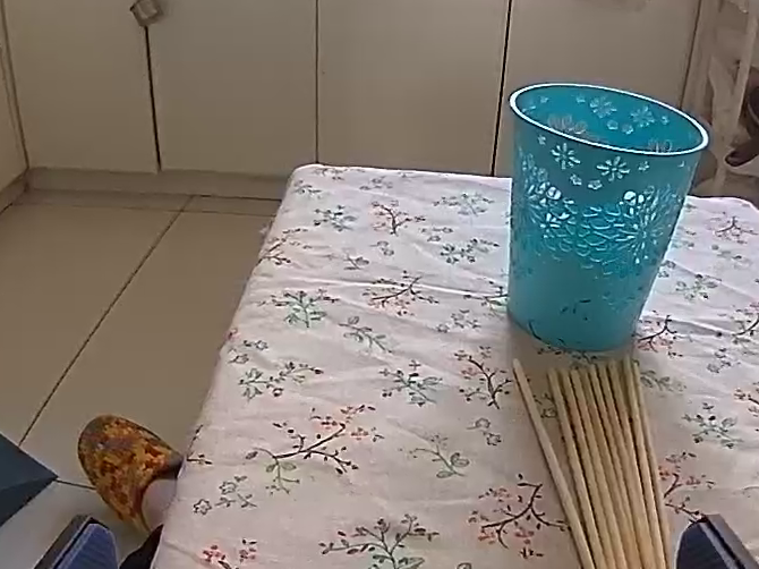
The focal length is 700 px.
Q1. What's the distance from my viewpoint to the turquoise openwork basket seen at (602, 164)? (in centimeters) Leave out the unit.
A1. 39.4

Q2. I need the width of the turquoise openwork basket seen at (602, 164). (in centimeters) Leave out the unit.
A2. 11.2

